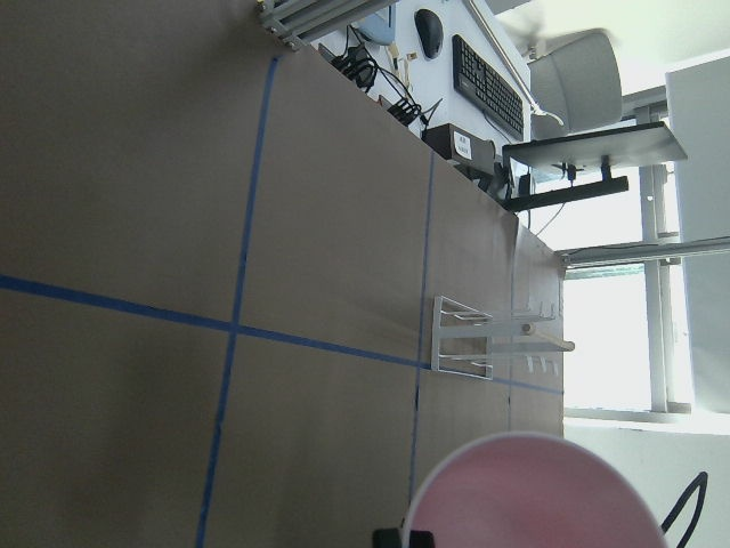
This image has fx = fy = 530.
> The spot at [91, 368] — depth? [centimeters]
approximately 45.3cm
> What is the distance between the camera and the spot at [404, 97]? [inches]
approximately 39.6in
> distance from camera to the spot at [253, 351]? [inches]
approximately 23.5in
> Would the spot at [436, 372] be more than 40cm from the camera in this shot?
yes
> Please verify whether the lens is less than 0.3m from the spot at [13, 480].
no
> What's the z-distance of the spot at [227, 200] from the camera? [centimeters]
approximately 58.7cm
